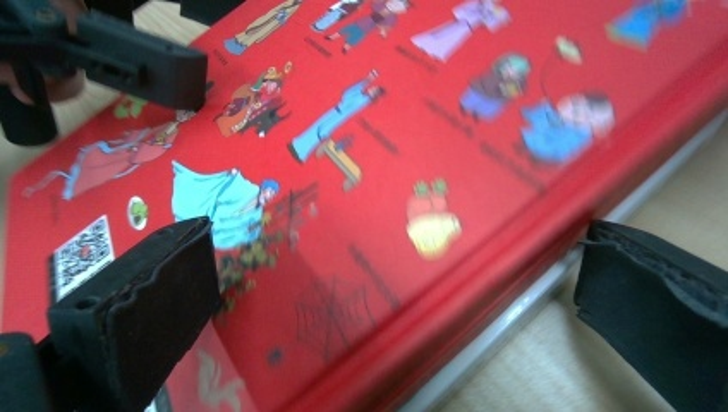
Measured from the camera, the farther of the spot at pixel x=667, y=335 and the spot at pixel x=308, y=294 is the spot at pixel x=308, y=294.
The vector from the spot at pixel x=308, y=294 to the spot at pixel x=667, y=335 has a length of 69 millimeters.
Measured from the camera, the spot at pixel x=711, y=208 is 105 millimeters away.
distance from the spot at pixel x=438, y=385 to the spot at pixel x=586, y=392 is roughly 37 millimeters
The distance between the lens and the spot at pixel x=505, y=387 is 98 millimeters.
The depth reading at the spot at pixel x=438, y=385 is 92 millimeters.
